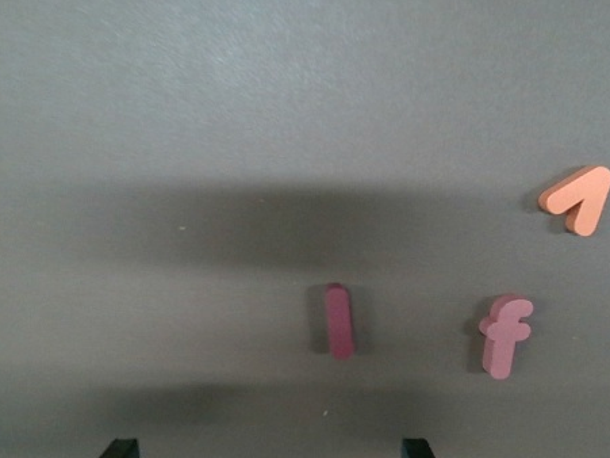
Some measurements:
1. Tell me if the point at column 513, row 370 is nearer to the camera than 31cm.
Yes
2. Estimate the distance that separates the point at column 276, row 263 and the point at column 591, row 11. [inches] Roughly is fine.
6in
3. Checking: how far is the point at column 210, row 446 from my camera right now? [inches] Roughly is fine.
8in
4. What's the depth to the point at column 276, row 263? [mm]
195mm
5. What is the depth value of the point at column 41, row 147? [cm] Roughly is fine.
18cm
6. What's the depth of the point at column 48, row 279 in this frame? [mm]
191mm
